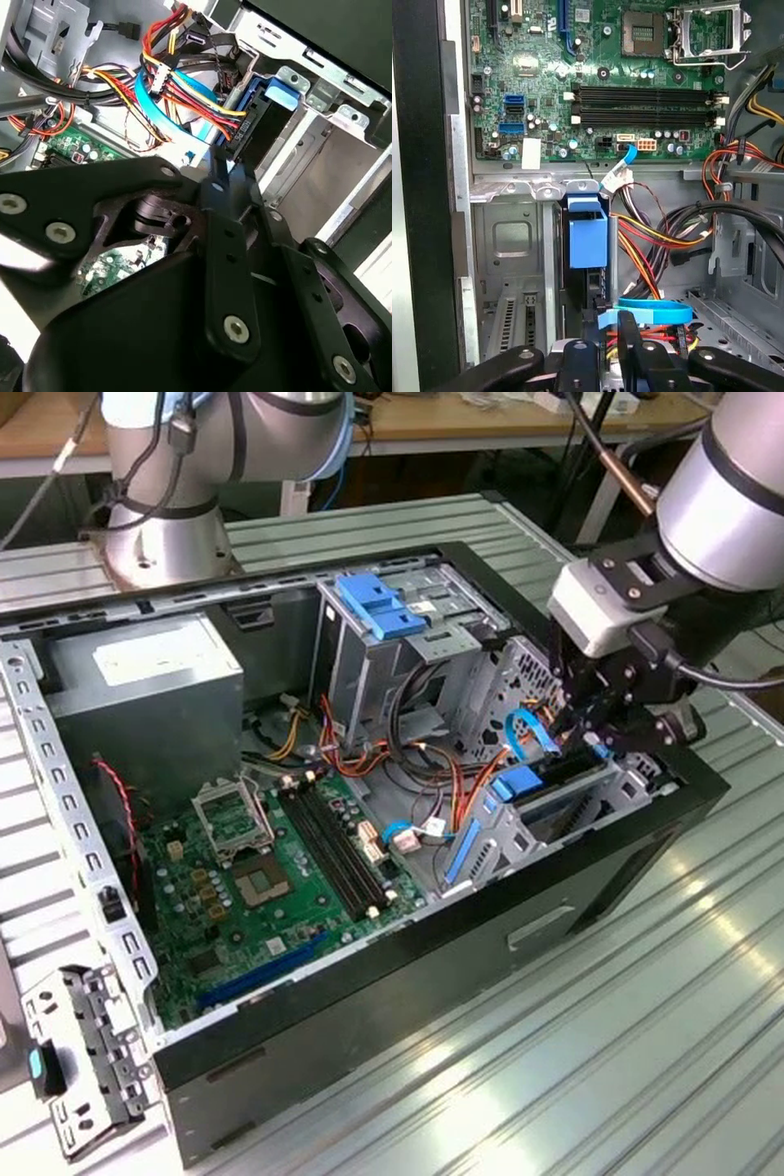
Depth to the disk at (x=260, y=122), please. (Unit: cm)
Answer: 17.1 centimeters
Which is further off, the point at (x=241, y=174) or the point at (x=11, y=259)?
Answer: the point at (x=241, y=174)
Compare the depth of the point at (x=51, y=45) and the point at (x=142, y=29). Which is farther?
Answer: the point at (x=142, y=29)
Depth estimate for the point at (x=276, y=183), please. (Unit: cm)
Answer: 33.6 centimeters
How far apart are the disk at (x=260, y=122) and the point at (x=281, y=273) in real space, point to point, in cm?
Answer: 9.9 centimeters
